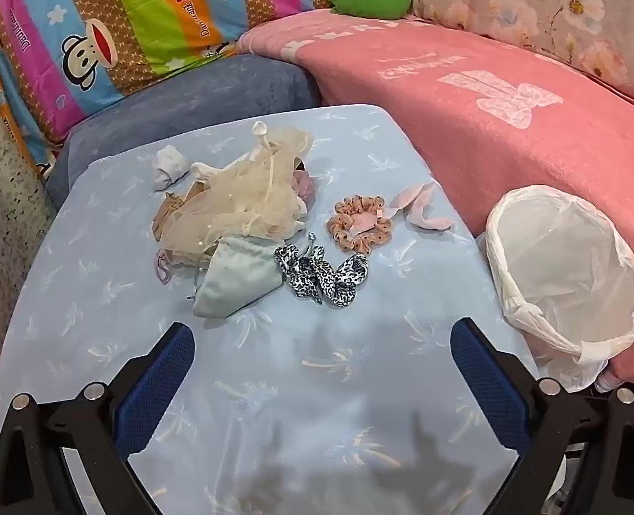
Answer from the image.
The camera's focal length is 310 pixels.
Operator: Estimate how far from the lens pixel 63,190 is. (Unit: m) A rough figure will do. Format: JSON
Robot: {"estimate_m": 0.74}
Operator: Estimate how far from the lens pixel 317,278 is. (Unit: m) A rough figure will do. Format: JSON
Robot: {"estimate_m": 0.29}
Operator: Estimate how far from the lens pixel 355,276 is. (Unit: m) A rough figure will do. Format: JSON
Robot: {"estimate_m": 0.31}
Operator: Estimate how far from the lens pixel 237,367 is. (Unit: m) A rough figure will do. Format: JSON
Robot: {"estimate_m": 0.27}
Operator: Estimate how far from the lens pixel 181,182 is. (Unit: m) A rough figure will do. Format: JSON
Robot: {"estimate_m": 0.45}
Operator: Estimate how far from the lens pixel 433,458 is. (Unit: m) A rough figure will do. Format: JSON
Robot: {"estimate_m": 0.20}
